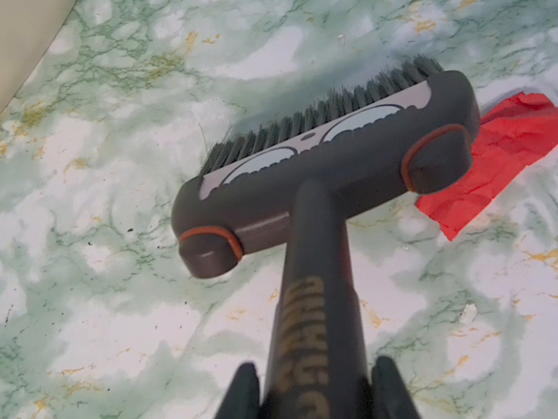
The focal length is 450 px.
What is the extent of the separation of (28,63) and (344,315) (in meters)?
0.348

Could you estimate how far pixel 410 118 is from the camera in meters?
0.161

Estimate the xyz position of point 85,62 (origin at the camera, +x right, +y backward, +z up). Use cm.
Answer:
(-14.7, -34.2, 10.8)

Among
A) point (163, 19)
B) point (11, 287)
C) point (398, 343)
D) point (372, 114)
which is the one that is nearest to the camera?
point (372, 114)

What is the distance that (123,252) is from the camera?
0.322 m

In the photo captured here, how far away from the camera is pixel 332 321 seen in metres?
0.097

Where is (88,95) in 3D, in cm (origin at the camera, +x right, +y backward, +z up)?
(-14.2, -33.9, 8.3)

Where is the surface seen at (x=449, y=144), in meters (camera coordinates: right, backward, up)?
(0.061, -0.156, 0.022)

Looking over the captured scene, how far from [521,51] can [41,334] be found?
356 millimetres

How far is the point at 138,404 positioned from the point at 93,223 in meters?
0.114

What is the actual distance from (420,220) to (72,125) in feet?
0.848

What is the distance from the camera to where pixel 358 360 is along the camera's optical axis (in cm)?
9.2

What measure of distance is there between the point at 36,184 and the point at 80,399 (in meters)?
0.143

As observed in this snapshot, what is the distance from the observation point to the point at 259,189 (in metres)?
0.174

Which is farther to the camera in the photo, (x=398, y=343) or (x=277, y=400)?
(x=398, y=343)

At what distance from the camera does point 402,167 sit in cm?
16.1

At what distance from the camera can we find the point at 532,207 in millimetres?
241

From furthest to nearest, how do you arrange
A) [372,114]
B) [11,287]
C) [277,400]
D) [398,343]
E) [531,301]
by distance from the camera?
[11,287] → [398,343] → [531,301] → [372,114] → [277,400]

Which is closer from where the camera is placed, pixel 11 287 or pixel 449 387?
pixel 449 387

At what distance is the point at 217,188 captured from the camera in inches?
7.20

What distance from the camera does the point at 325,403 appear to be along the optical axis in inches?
3.20

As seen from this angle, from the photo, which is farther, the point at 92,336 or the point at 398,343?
the point at 92,336

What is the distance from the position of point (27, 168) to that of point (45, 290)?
0.086 metres
